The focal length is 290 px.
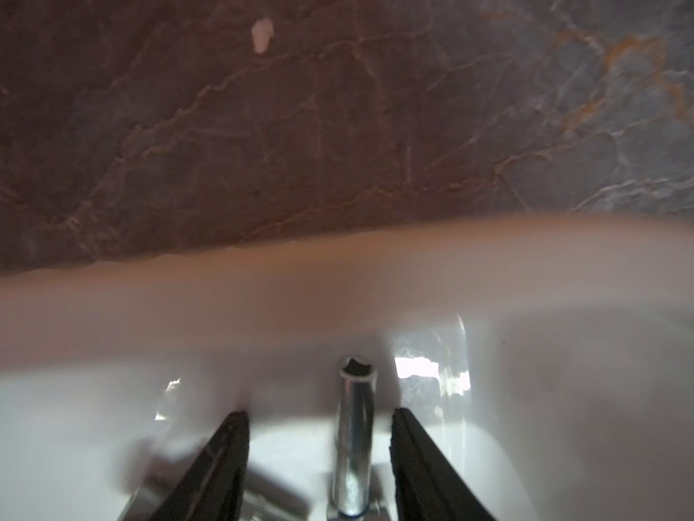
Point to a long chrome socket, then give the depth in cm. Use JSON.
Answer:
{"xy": [354, 433], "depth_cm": 9.4}

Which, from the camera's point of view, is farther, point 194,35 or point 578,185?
point 578,185

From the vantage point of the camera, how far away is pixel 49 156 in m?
0.069

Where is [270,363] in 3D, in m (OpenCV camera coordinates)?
(-0.024, 0.030, 0.089)

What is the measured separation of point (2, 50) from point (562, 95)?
0.144 metres

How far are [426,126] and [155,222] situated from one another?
79 millimetres

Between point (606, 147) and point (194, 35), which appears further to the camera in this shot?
point (606, 147)

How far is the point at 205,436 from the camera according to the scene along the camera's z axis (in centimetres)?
9.1

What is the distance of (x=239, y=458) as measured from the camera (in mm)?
83

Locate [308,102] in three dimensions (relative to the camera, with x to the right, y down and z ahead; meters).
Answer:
(-0.011, -0.039, 0.076)

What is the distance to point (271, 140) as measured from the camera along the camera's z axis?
7.7cm

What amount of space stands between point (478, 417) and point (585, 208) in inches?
2.79

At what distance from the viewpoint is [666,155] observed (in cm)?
9.3

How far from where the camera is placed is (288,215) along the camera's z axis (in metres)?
0.082

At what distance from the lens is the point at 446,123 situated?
0.270 ft

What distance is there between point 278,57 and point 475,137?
5.6 centimetres

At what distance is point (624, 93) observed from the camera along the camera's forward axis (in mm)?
87
